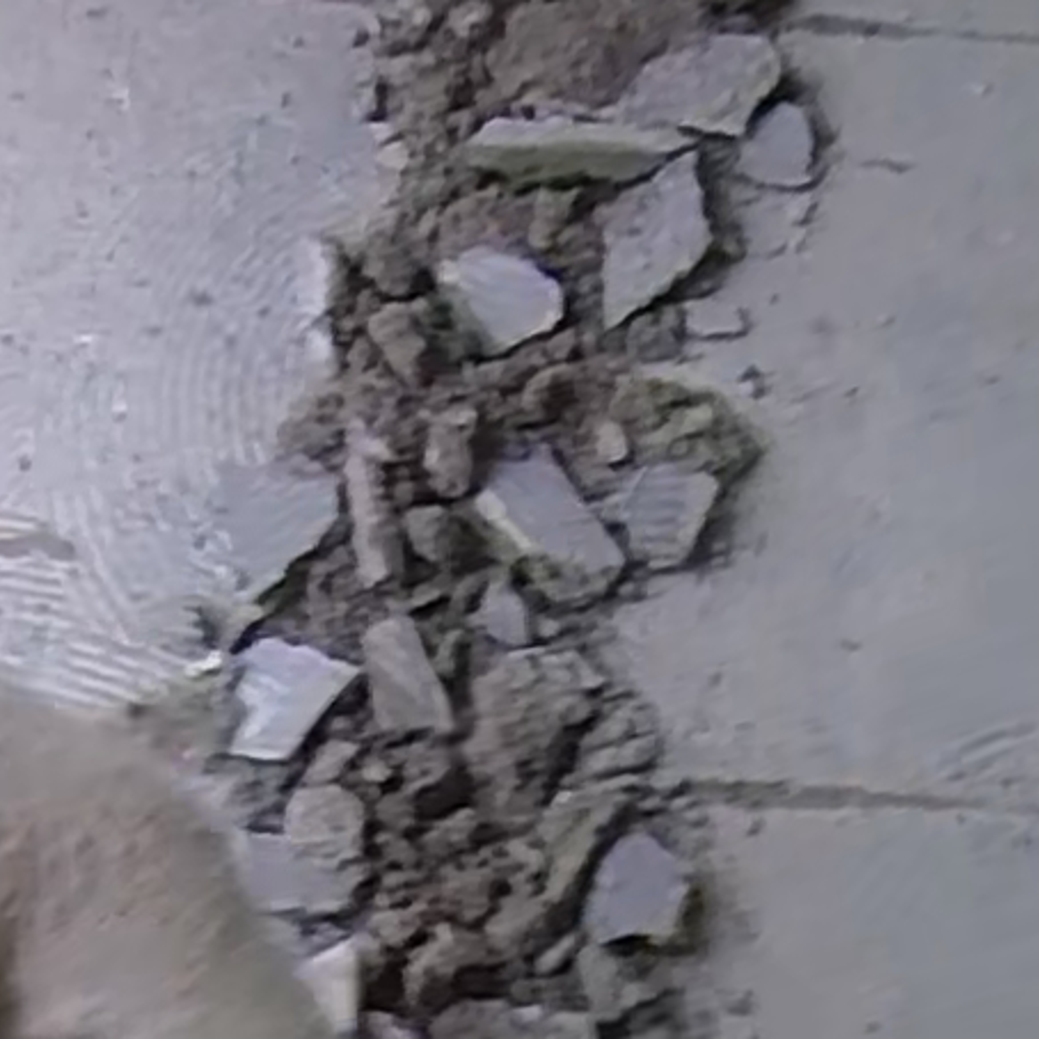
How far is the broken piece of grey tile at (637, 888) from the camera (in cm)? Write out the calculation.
Edges: (637, 831), (637, 939)
True size ≈ 5.0 cm
Size in the image = 939 − 831 = 108 px
Focal length ≈ 1620 px
Distance from the camera = focal length × true size ÷ size in the image = 1620 × 5.0 ÷ 108 = 75.0 cm
